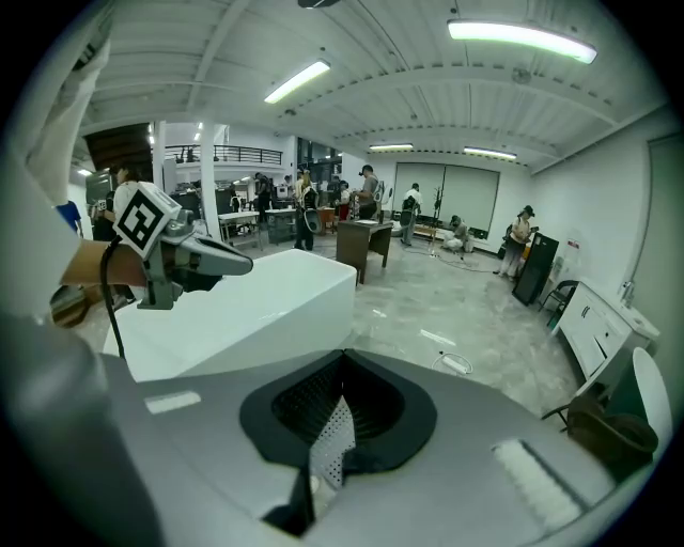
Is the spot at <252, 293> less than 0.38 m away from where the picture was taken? No.
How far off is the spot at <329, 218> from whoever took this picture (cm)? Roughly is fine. 451 cm.
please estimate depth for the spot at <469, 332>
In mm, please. 1274 mm.
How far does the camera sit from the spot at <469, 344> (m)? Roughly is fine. 1.14 m.
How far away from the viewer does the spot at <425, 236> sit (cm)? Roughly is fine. 525 cm.
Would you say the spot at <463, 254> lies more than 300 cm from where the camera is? Yes.
